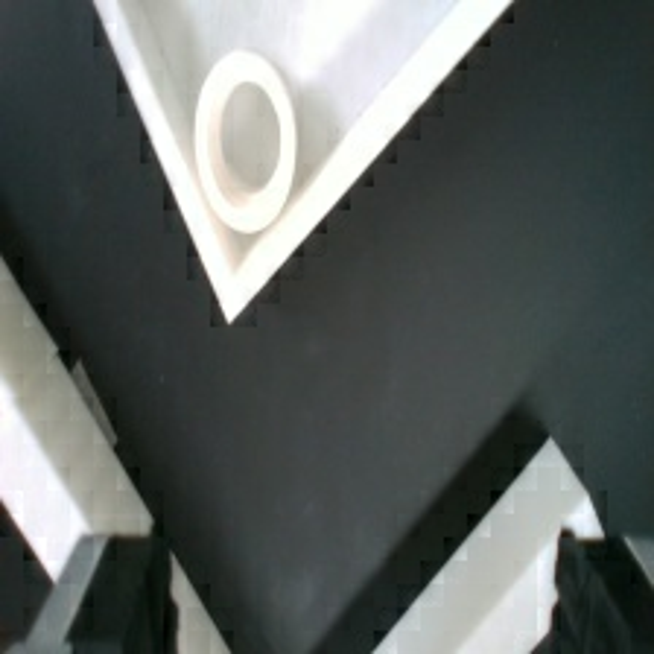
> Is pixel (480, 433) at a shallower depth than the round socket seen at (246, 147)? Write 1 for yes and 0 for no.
0
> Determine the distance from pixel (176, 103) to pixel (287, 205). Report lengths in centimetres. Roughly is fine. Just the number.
4
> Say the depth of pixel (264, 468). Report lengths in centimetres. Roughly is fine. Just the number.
19
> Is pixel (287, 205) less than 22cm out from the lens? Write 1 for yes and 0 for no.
1
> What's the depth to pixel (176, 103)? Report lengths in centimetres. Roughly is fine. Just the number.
16
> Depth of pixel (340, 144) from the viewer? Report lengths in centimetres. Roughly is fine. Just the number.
16
